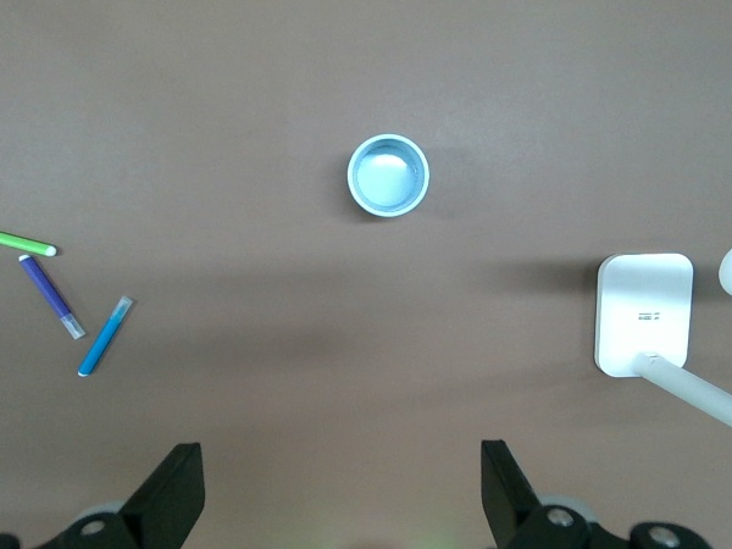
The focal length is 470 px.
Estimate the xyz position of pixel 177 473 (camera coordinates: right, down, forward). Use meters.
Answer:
(-0.052, 0.055, 0.130)

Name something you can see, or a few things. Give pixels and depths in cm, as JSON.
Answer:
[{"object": "blue cup", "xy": [389, 173], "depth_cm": 60.4}]

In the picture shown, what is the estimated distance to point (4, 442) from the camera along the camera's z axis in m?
0.699

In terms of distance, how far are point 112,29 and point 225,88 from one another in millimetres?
157

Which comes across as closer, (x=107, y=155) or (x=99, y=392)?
(x=107, y=155)

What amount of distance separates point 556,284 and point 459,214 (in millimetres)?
164

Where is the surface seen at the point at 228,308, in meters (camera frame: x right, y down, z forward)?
(-0.188, 0.046, 0.652)

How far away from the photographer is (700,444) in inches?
25.98

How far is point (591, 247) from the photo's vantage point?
0.619 meters

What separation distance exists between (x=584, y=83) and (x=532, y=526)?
61.5 centimetres

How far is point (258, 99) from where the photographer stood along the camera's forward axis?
0.604 m

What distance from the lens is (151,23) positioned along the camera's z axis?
593 mm

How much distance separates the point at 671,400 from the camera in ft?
2.134

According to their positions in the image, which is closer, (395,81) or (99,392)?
(395,81)

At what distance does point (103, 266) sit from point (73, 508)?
1.248 ft

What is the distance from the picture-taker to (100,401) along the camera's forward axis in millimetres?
683

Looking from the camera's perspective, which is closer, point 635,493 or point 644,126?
point 644,126

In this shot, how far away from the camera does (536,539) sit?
96mm
